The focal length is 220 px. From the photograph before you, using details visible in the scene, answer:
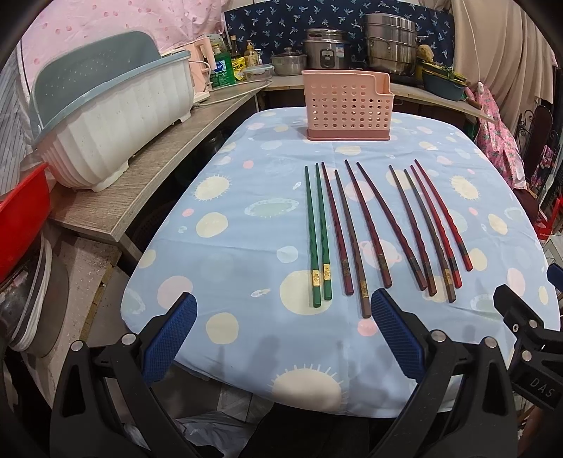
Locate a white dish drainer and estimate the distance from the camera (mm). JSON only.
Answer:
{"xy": [112, 123], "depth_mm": 252}

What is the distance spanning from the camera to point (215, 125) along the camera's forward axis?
0.433 meters

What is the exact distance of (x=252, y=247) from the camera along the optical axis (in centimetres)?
25.8

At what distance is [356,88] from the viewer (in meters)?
0.328

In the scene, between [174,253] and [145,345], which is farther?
[174,253]

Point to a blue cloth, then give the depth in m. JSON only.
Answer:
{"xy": [246, 246], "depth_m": 0.260}

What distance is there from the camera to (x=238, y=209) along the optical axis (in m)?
0.306

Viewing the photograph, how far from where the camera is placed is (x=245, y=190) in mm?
335

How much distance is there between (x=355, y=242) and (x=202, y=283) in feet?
0.597

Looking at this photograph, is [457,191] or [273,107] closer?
[457,191]

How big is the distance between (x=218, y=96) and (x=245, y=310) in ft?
2.284

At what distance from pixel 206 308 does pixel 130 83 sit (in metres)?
0.398

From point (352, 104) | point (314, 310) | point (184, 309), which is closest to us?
point (184, 309)

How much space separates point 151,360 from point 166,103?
1.603 feet

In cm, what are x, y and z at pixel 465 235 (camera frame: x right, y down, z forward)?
(25.5, 1.0, 22.0)

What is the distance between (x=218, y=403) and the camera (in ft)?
1.942

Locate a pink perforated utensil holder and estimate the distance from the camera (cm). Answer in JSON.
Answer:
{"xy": [347, 105], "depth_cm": 35.7}

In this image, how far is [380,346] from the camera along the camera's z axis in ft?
0.530

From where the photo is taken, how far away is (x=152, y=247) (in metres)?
0.277

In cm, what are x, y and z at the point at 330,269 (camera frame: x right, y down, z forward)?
(5.1, 4.4, 22.5)
